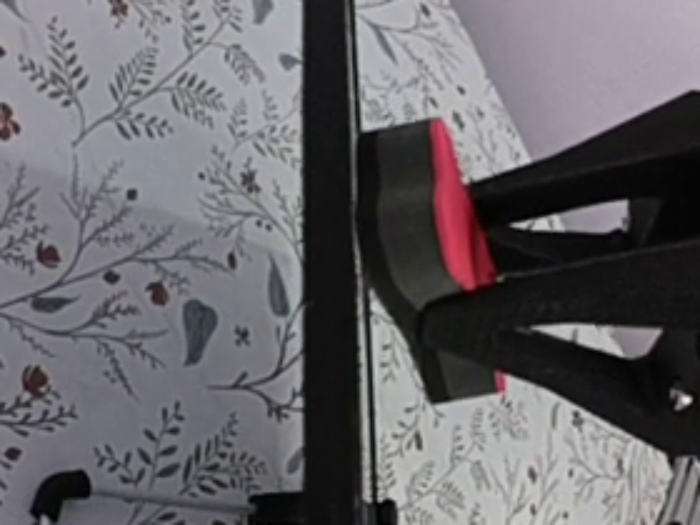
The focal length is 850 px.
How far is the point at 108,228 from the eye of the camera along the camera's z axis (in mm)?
357

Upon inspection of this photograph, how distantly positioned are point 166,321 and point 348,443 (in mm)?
294

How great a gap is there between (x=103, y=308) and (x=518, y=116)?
0.54 meters

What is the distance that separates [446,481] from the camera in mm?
478

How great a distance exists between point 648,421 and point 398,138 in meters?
0.09

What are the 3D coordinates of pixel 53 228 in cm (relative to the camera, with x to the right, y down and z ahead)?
(-12.1, -1.5, 33.5)

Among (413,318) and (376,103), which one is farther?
(376,103)

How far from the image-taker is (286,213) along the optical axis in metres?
0.45

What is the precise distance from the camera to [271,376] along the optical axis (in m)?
0.40

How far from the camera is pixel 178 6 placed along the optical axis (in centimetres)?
44.5

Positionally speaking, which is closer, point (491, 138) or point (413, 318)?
point (413, 318)

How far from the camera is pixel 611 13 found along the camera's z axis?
0.71 m

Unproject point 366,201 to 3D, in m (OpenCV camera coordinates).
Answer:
(0.003, -0.012, 0.174)

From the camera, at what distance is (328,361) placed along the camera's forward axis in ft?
0.28

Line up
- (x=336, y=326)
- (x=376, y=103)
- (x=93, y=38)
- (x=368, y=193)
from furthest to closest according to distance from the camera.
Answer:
(x=376, y=103) > (x=93, y=38) > (x=368, y=193) > (x=336, y=326)

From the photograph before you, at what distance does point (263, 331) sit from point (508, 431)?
219mm

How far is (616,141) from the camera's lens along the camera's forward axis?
0.19m

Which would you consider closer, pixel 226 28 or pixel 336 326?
pixel 336 326

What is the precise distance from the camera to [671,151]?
0.19m

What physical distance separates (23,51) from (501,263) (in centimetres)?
24.8

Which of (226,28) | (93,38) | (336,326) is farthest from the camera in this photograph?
(226,28)

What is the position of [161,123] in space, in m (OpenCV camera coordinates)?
(-0.091, -0.068, 0.403)

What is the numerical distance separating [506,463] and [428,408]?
3.30 inches
